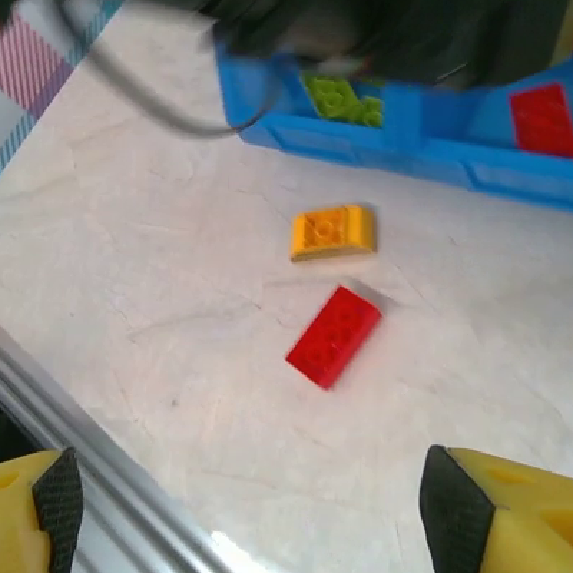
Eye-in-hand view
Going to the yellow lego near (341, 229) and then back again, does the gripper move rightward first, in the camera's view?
Yes
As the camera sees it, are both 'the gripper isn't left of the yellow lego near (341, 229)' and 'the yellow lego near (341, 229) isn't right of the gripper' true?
No
